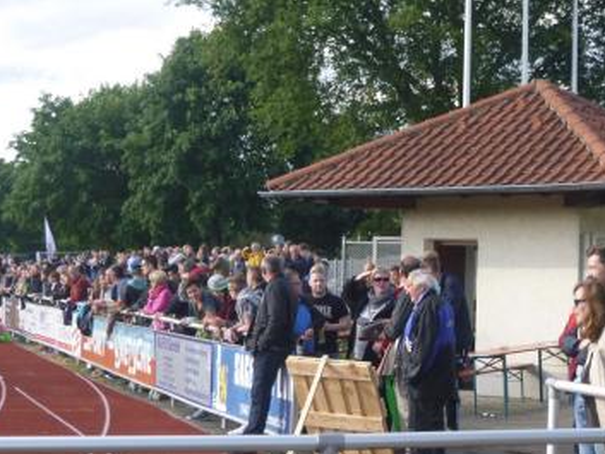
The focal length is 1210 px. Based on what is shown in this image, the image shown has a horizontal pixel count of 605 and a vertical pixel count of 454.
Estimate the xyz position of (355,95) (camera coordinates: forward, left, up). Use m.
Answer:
(38.12, -1.67, 4.12)

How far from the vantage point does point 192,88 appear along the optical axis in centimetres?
5530

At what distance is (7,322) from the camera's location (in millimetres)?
34981

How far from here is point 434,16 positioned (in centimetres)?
3528

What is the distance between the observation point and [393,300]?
1361 cm

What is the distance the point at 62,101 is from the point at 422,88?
38.7 metres

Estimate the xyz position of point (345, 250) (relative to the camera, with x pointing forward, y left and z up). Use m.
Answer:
(26.42, -0.93, -0.52)

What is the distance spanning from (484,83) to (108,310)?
18.3 m

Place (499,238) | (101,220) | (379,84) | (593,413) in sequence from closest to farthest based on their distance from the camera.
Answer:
1. (593,413)
2. (499,238)
3. (379,84)
4. (101,220)

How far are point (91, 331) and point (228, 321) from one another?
769 cm

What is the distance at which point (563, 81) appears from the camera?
122 ft

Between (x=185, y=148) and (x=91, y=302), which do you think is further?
(x=185, y=148)

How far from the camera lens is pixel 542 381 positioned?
17.3m

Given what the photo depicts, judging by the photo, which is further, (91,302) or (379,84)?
(379,84)

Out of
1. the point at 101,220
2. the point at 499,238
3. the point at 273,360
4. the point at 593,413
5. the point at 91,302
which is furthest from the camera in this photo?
the point at 101,220

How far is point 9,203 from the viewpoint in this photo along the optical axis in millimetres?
67497

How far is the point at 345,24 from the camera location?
36.6 metres

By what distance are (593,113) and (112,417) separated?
9.89 meters

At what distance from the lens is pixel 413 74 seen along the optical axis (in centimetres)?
3706

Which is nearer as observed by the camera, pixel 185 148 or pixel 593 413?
pixel 593 413

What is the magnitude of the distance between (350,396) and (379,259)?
13432 millimetres

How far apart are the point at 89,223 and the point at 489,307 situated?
48039 mm

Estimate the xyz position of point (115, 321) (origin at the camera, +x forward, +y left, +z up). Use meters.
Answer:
(20.70, 3.16, -1.60)
